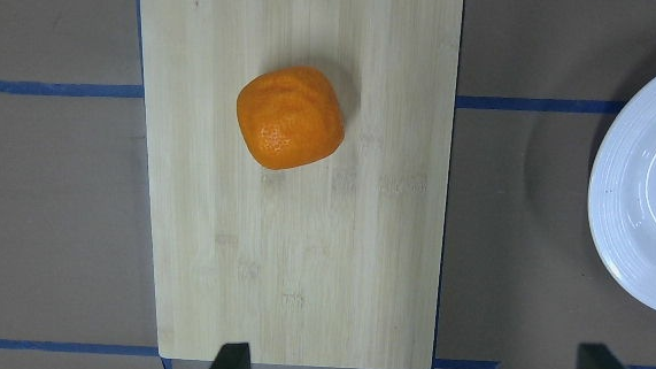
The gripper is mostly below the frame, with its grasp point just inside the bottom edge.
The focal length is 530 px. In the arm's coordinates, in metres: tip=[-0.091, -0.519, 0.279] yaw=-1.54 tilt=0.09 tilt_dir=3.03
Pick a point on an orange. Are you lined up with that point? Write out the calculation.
Orange: at (291, 116)
Going straight down, the gripper lands at: (390, 169)
Gap right in the image ≈ -0.065 m
Gap up in the image ≈ 0.051 m
Image right, in the arm's axes = (cos(yaw), sin(yaw)) = (cos(-1.54), sin(-1.54)) = (0.031, -1.000)
Image up, in the arm's axes = (-sin(yaw), cos(yaw)) = (1.000, 0.031)
Move = gap right * image right + gap up * image up = -0.065 * (0.031, -1.000) + 0.051 * (1.000, 0.031) = (0.049, 0.067) m
New position = tip + move = (-0.091, -0.519) + (0.049, 0.067) = (-0.042, -0.452) m
Length of the move = sqrt(0.049^2 + 0.067^2) = 0.083 m
Lined up (within 0.02 m)? 0.083 >= 0.02, so no
